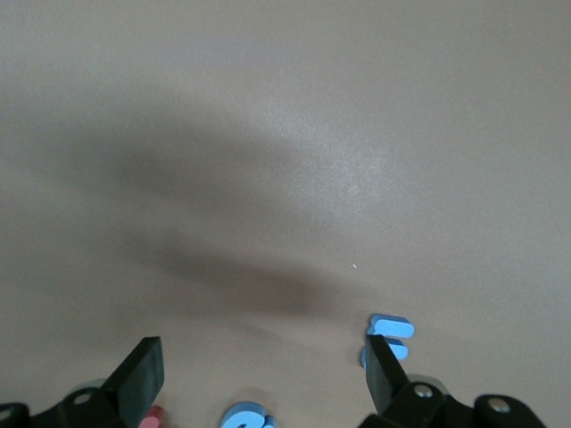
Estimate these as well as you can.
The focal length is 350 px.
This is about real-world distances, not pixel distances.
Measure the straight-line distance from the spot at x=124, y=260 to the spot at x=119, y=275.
0.8 cm

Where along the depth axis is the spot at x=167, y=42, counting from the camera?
16.5 cm

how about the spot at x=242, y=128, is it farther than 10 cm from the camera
yes

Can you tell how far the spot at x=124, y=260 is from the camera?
18.4 cm

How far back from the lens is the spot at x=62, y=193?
17.5 cm

